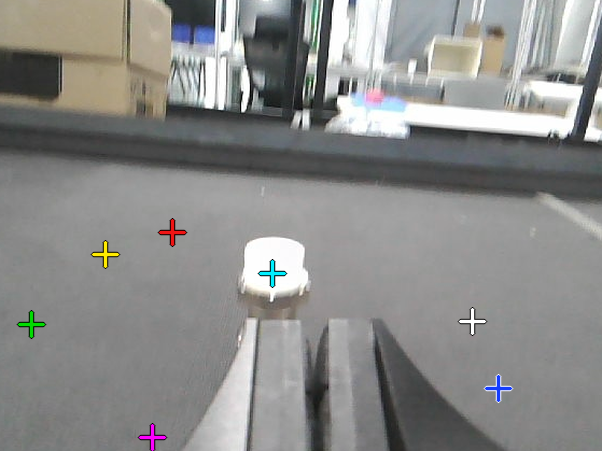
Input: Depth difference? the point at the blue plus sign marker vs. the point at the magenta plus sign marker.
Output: Around 0.071 m, I think.
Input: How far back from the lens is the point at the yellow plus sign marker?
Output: About 0.576 m.
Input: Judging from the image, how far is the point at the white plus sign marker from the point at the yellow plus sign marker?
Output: It's about 0.379 m.
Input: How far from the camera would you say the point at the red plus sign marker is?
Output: Close to 0.648 m.
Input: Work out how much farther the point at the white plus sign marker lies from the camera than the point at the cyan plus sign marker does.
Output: About 0.146 m.
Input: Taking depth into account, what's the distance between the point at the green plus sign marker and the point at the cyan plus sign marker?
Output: Looks like 0.224 m.
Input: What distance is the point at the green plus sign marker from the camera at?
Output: The camera is 0.440 m from the point at the green plus sign marker.
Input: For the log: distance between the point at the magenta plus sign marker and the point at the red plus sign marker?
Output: Best guess: 0.350 m.
